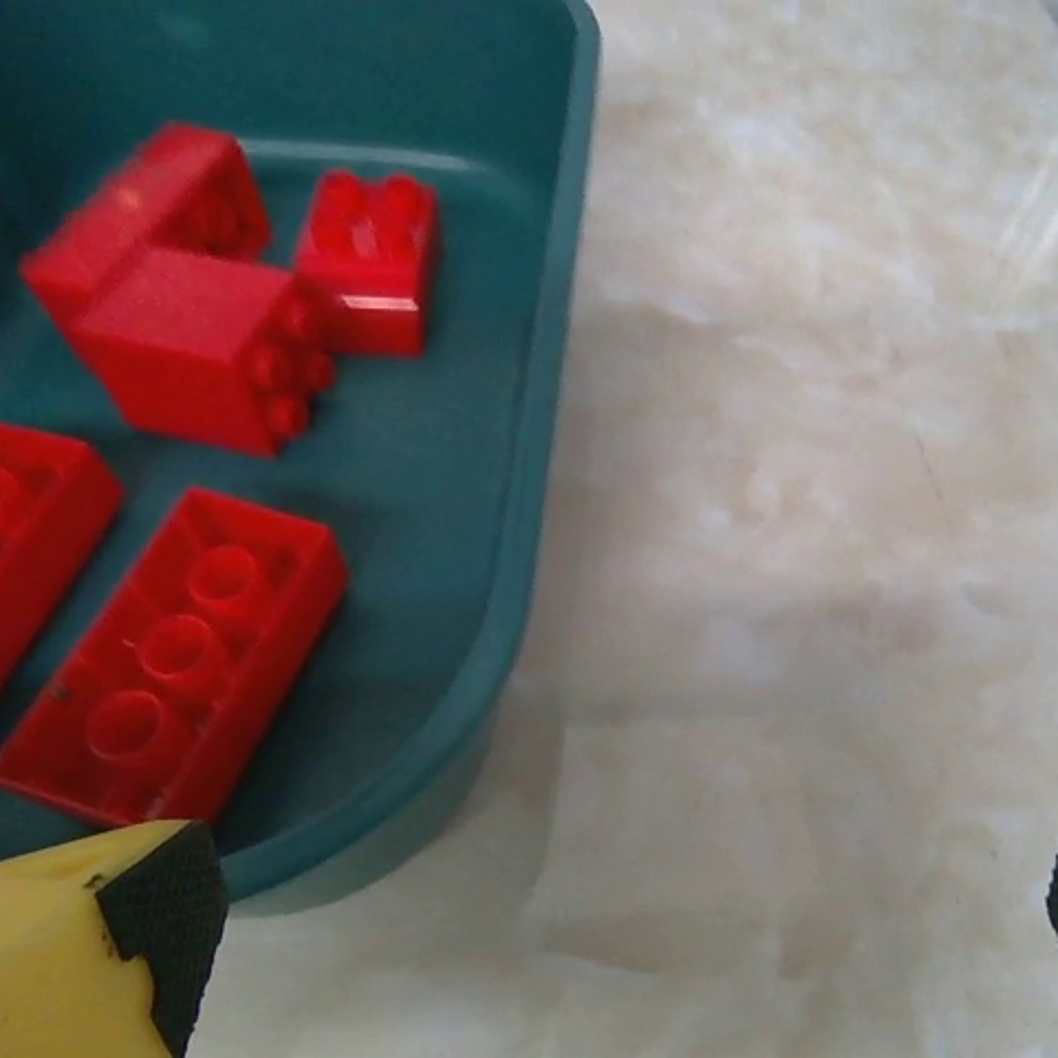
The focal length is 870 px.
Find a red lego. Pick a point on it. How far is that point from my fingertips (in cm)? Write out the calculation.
Where the fingertips would meet: pixel (643, 865), depth ≈ 9.3 cm
Red lego: pixel (159, 706), depth ≈ 15.5 cm
Forward = object depth − fingertip depth = 15.5 − 9.3 = 6.2 cm
Right of the fingertips ≈ -8.6 cm
Down from the fingertips ≈ -0.5 cm
Straight-line distance = √(forward² + right² + down²) = √(6.2² + (-8.6)² + (-0.5)²) = 10.6 cm
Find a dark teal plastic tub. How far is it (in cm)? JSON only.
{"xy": [468, 93], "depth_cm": 25.1}
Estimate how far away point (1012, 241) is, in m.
0.28
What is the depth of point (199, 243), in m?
0.22
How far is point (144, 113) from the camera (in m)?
0.25
